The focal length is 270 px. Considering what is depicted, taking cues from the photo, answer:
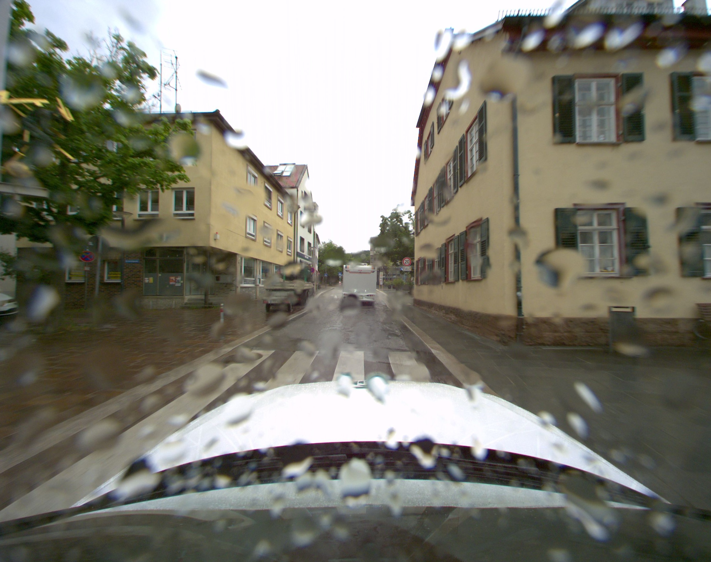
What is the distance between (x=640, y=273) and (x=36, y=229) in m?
15.8

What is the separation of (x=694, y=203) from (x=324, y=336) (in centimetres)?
928

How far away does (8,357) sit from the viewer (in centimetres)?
497

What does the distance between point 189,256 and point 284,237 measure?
1239 centimetres

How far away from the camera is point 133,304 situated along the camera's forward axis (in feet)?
48.2

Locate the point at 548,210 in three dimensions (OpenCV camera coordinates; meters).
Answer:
(4.36, -1.57, 6.17)

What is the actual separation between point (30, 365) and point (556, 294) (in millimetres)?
10558

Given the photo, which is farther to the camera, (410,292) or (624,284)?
(410,292)

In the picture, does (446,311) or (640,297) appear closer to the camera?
(640,297)

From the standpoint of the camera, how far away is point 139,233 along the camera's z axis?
48.2 ft

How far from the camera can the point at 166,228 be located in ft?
48.2

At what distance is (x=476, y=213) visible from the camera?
766 centimetres

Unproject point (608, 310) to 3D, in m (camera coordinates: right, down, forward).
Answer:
(4.96, 0.62, 5.32)

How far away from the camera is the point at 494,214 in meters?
6.59

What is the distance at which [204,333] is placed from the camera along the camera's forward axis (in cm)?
703

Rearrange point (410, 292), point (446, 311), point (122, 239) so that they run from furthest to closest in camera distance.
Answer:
point (410, 292) → point (122, 239) → point (446, 311)

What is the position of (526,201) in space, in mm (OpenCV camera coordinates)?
(3849, -1778, 6166)

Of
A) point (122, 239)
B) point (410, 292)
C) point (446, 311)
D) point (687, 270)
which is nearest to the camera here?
point (687, 270)

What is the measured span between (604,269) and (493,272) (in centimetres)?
240

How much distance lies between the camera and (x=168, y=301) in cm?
1480

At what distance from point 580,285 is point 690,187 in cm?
335

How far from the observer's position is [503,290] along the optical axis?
6165 mm

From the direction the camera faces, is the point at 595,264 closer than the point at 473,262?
Yes
